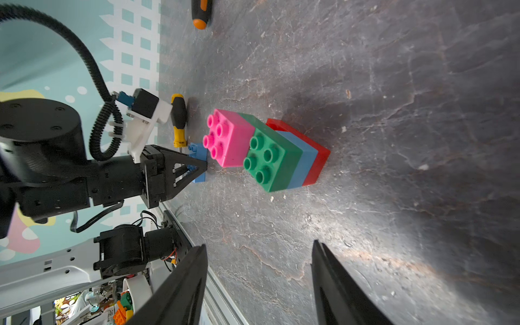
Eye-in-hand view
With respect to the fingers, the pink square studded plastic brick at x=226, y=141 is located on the left.
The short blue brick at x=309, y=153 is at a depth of 0.131 m.
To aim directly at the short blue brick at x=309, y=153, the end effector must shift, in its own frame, up.
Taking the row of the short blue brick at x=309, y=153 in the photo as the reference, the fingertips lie below it.
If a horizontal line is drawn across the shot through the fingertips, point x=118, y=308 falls below it.
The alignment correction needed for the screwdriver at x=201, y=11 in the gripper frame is 0.092 m left and 0.153 m up.
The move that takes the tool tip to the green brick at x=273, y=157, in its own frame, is 0.010 m right, 0.036 m up and 0.041 m forward.
